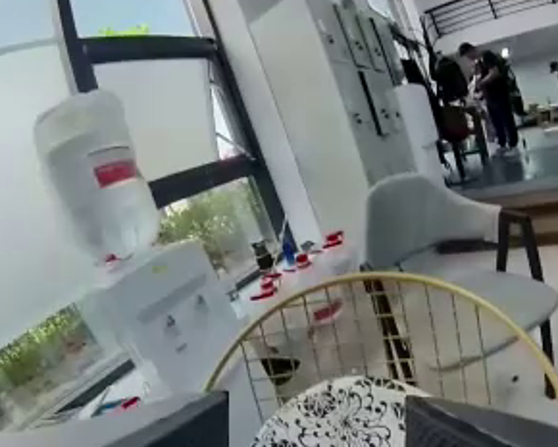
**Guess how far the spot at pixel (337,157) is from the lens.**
153.5 centimeters

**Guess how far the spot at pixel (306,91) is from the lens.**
151.2 centimeters

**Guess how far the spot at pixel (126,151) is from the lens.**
78.3 centimeters

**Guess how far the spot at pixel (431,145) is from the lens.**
214.0 centimeters

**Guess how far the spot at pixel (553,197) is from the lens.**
152.9 centimeters

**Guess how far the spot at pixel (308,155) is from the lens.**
165.0 centimeters

